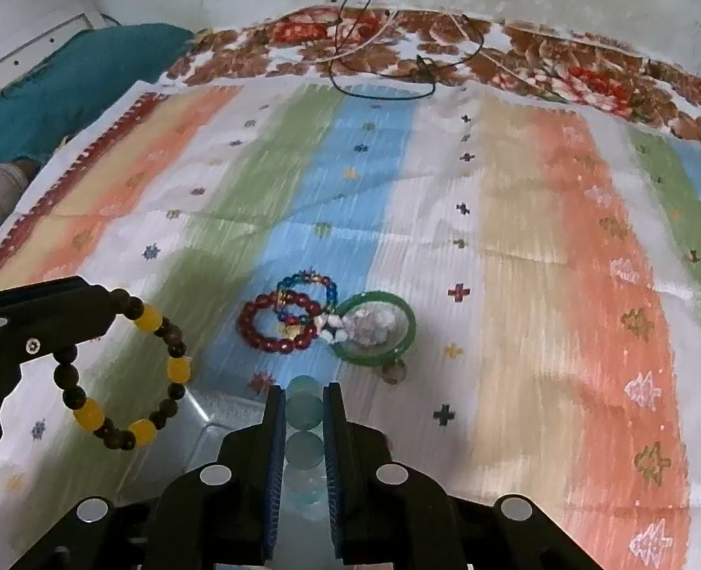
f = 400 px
- How far into the scene is the small pendant at pixel x=395, y=373, counting from the camera (cm)? A rough figure will do.
- 30 cm
- Check whether the distance from the camera to the point at x=291, y=117 is below 100 cm.
- yes
- i need the depth for the point at x=203, y=171
Answer in cm. A rough figure will do.
- 51 cm
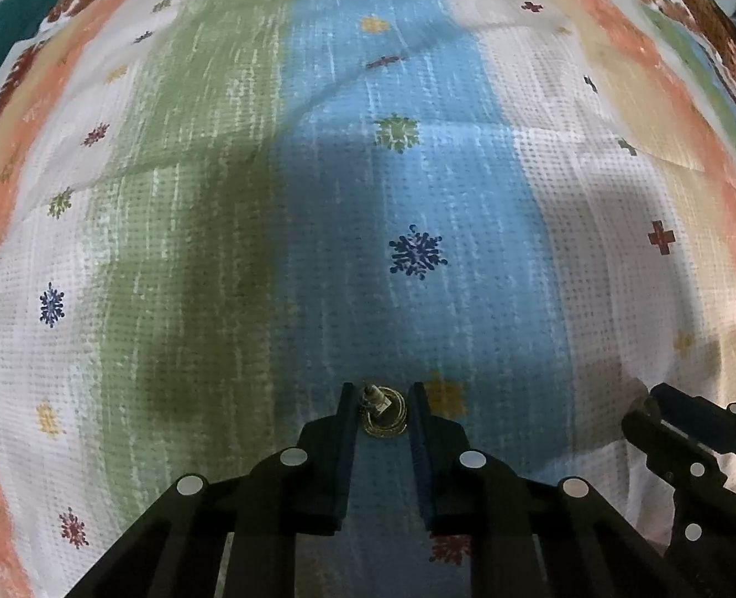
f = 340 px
- How far into the scene is the striped cloth at pixel x=410, y=181, counting from the camera (cm)? A rough figure will do.
- 14 cm
- Check whether the distance from the camera to the small stone at pixel x=383, y=416 is below 30 cm.
- yes
- i need the depth for the point at x=320, y=275
Answer in cm. A rough figure will do.
- 13 cm
